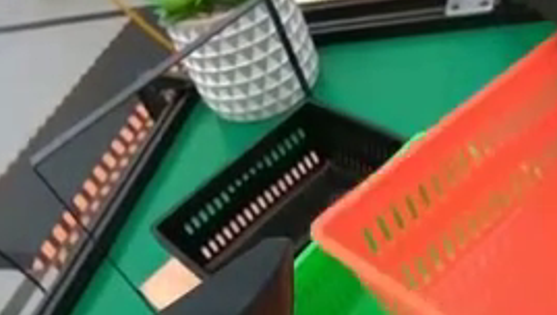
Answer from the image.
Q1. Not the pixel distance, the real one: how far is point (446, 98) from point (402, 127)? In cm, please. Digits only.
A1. 5.4

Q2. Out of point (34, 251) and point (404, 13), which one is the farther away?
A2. point (34, 251)

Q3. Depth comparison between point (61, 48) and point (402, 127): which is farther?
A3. point (61, 48)

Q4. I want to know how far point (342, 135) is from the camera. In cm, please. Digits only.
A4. 50.4

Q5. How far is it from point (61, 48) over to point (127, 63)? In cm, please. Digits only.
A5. 56.6

